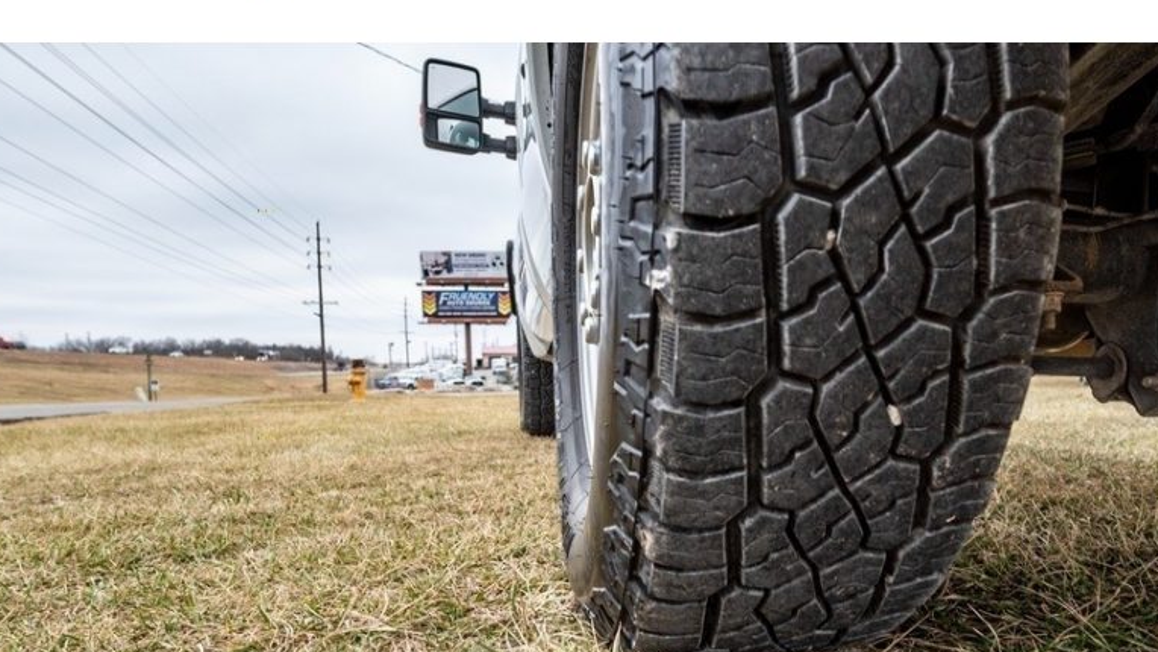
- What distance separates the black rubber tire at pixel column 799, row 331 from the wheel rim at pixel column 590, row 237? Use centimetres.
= 29.7
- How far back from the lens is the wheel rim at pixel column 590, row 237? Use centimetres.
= 73.9
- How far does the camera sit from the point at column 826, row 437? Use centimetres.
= 53.8
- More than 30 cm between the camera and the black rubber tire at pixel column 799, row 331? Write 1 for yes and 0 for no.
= 1
